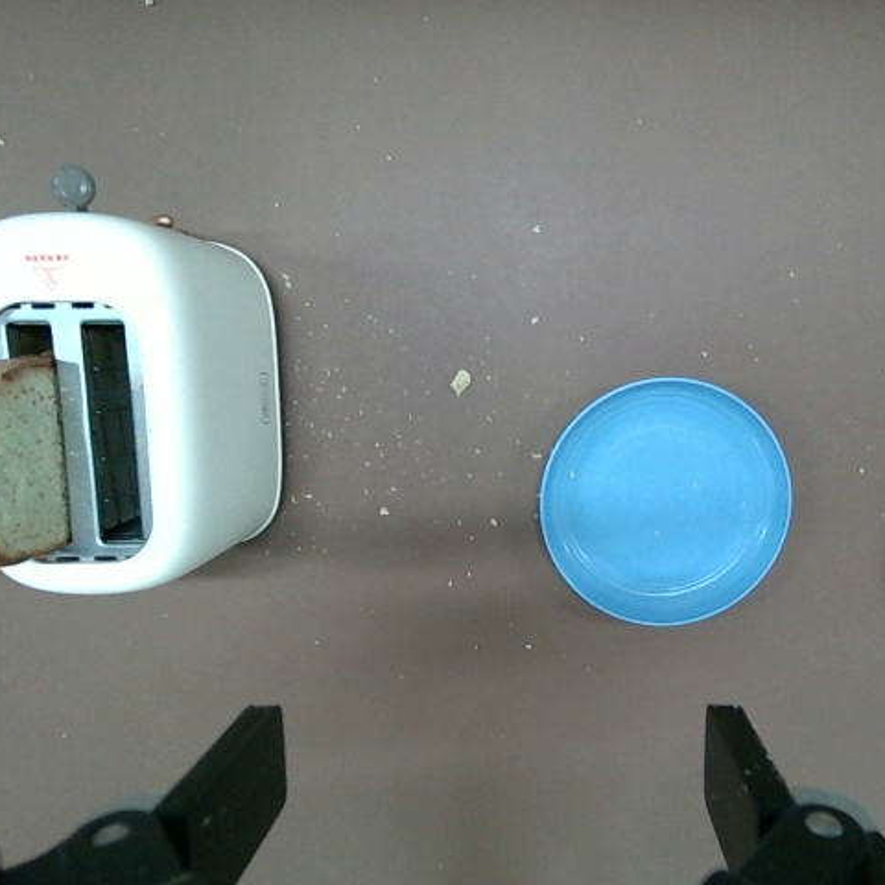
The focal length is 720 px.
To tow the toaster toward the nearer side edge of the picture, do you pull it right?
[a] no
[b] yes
a

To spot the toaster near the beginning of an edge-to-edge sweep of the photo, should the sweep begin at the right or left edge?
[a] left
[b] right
a

